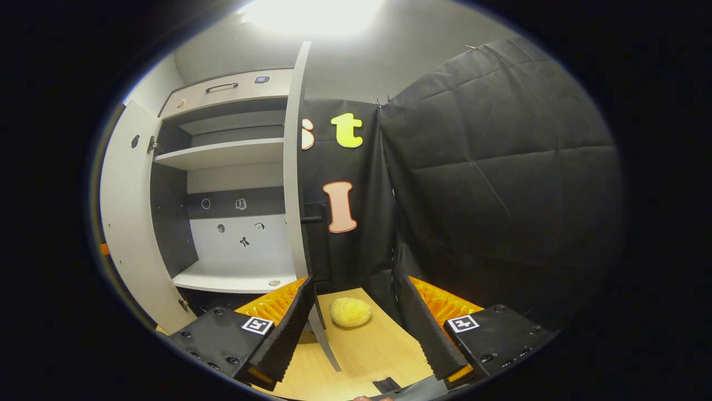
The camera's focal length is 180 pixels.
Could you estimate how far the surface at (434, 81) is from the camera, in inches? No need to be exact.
about 23 inches
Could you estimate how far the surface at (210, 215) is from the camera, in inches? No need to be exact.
about 19 inches
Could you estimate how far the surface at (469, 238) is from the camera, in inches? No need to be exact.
about 22 inches
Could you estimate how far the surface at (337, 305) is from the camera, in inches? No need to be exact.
about 25 inches
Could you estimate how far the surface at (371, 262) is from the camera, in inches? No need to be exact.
about 41 inches
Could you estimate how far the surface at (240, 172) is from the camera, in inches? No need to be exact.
about 21 inches
